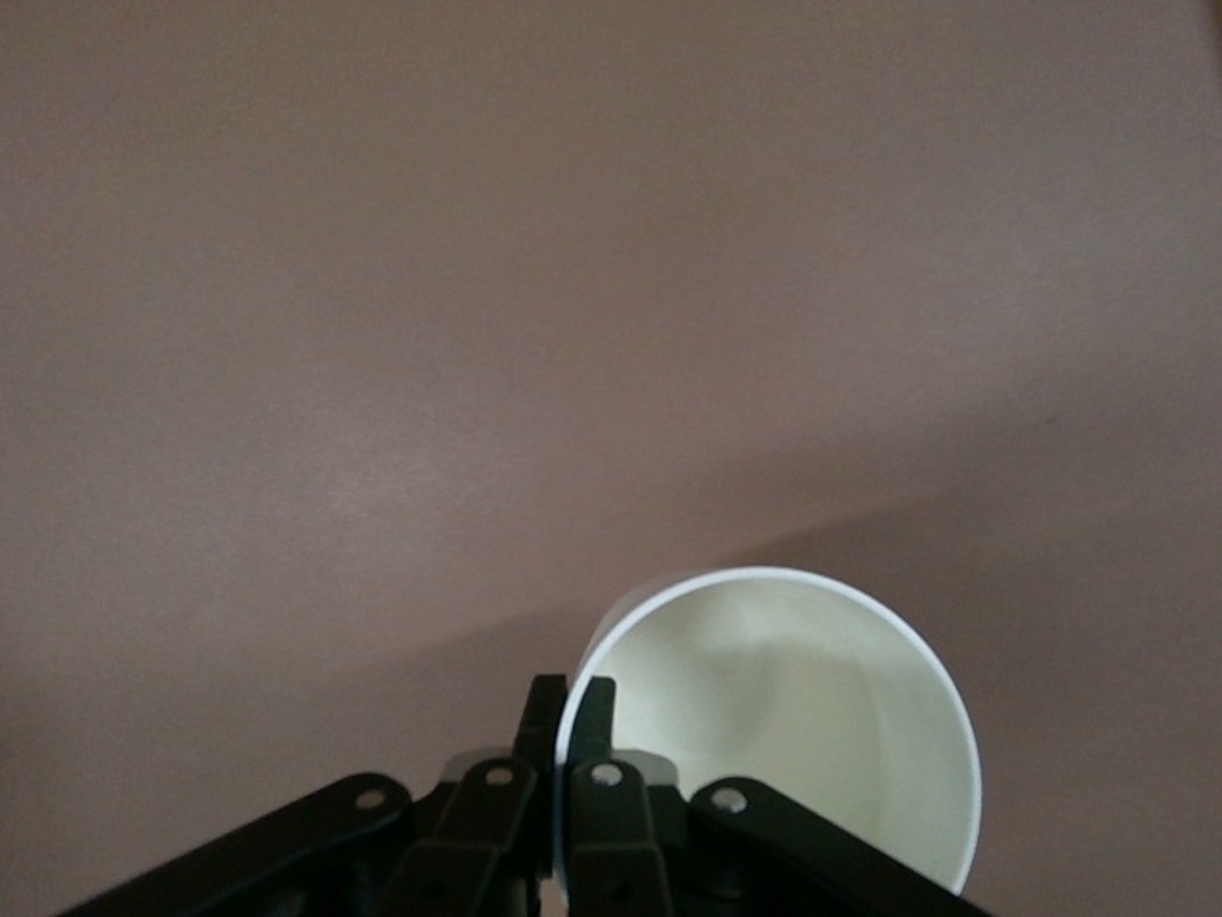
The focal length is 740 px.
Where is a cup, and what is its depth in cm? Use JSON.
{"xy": [774, 677], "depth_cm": 21.7}
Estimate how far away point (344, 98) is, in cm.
29.4
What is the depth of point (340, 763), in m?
0.289
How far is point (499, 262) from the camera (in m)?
0.291
